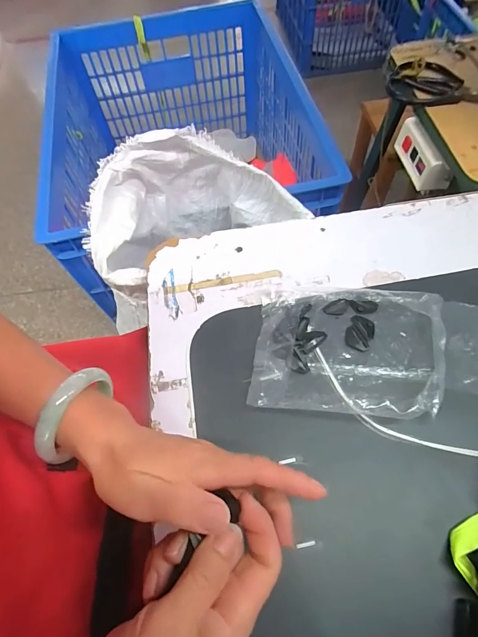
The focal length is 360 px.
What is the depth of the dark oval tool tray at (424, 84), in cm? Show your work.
Opposite edges: (386, 83), (463, 83)
Actual size ≈ 11.8 cm
Apparent size = 463 - 386 = 77 px
Distance from the camera = focal length · actual size / apparent size = 360 · 11.8 / 77 = 55.2 cm
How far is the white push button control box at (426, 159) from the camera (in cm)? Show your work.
Opposite edges: (406, 118), (445, 190)
Actual size ≈ 12.5 cm
Apparent size = √((445 - 406)² + (190 - 118)²) = 82 px
Distance from the camera = focal length · actual size / apparent size = 360 · 12.5 / 82 = 54.9 cm
